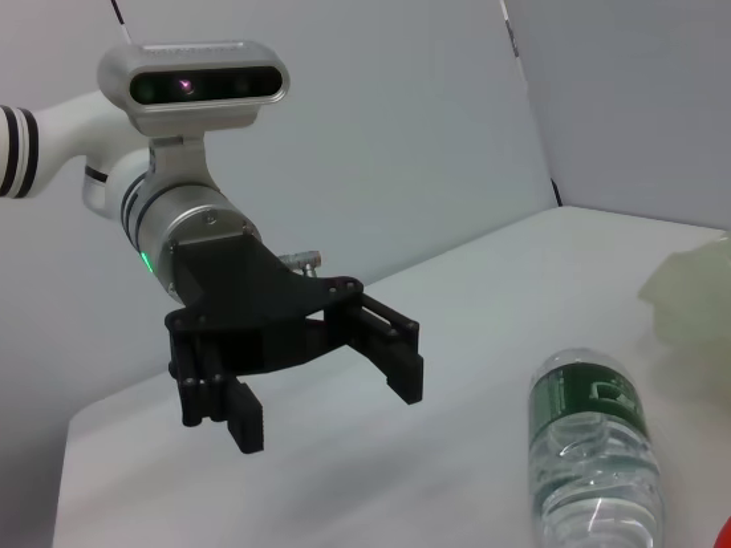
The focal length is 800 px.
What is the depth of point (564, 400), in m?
0.40
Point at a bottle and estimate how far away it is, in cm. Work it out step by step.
Pixel: (596, 498)
Endpoints: (530, 448), (650, 448)
Span in pixels = 650 - 530 = 120 px
True span ≈ 5.6 cm
Distance = focal length × true span / span in pixels = 800 × 5.6 / 120 = 37.3 cm
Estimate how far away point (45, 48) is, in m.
0.80
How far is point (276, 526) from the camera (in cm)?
50.3
